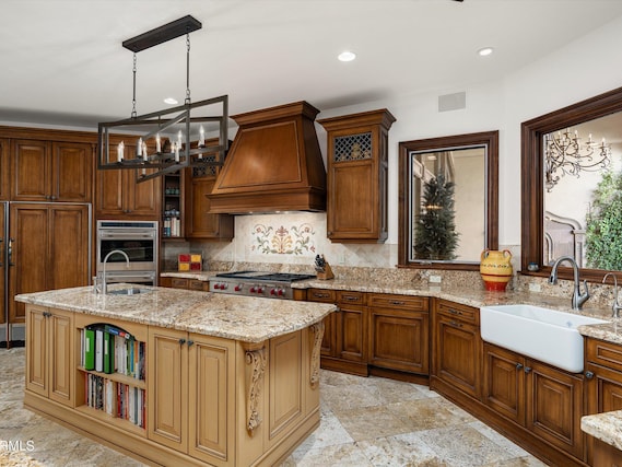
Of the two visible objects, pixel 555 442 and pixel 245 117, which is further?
pixel 245 117

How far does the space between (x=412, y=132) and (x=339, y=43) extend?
147 cm

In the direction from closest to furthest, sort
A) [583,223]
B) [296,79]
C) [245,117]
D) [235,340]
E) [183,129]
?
[235,340], [583,223], [296,79], [245,117], [183,129]

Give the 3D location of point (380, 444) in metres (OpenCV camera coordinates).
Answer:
(0.46, 1.38, 2.55)

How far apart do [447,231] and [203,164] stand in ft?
8.60

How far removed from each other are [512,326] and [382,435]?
1.13 m

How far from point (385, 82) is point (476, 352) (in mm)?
2557

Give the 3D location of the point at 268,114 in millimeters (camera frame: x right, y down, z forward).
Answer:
(-474, -1323, 4315)

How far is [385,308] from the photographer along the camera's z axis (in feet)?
11.9

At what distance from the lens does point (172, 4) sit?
97.5 inches

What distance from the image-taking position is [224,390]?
201cm

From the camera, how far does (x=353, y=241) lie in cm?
412

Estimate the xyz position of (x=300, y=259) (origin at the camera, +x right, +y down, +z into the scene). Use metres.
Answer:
(-0.14, 0.32, 4.78)

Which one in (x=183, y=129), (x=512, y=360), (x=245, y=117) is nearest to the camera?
(x=512, y=360)

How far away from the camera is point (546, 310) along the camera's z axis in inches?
105

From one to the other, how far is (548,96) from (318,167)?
7.23 feet

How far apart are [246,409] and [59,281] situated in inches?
152

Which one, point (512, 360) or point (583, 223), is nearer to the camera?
point (512, 360)

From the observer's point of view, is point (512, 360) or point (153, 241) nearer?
point (512, 360)

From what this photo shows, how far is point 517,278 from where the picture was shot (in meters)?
3.46

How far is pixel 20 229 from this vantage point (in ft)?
15.0

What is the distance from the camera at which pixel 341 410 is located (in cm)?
303

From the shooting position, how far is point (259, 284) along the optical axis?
422 cm
